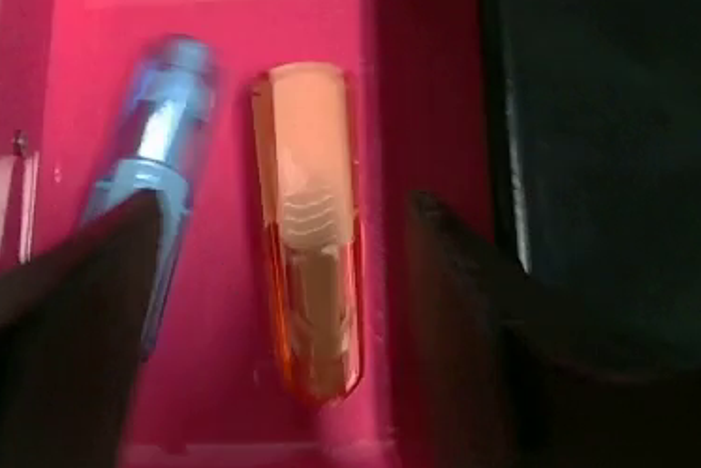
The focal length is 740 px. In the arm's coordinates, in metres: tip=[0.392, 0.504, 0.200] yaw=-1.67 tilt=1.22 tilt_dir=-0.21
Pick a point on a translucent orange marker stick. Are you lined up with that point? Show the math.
Translucent orange marker stick: pixel (311, 228)
Going straight down, the gripper lands at: (238, 241)
Error right in the image ~ 0.016 m
Error up in the image ~ 0.002 m
Image right, in the arm's axes = (cos(yaw), sin(yaw)) = (cos(-1.67), sin(-1.67)) = (-0.099, -0.995)
Image up, in the arm's axes = (-sin(yaw), cos(yaw)) = (0.995, -0.099)
Move = error right * image right + error up * image up = 0.016 * (-0.099, -0.995) + 0.002 * (0.995, -0.099) = (0.000, -0.016) m
New position = tip + move = (0.392, 0.504) + (0.000, -0.016) = (0.392, 0.488) m
Length of the move = sqrt(0.000**2 + (-0.016)**2) = 0.016 m
Lined up (within 0.02 m)? 0.016 < 0.02, so yes
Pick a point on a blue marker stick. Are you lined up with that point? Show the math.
Blue marker stick: pixel (155, 134)
Going straight down, the gripper lands at: (238, 241)
Error right in the image ~ -0.024 m
Error up in the image ~ 0.020 m
Image right, in the arm's axes = (cos(yaw), sin(yaw)) = (cos(-1.67), sin(-1.67)) = (-0.099, -0.995)
Image up, in the arm's axes = (-sin(yaw), cos(yaw)) = (0.995, -0.099)
Move = error right * image right + error up * image up = -0.024 * (-0.099, -0.995) + 0.020 * (0.995, -0.099) = (0.022, 0.022) m
New position = tip + move = (0.392, 0.504) + (0.022, 0.022) = (0.414, 0.526) m
Length of the move = sqrt(0.022**2 + 0.022**2) = 0.031 m
Lined up (within 0.02 m)? 0.031 >= 0.02, so no
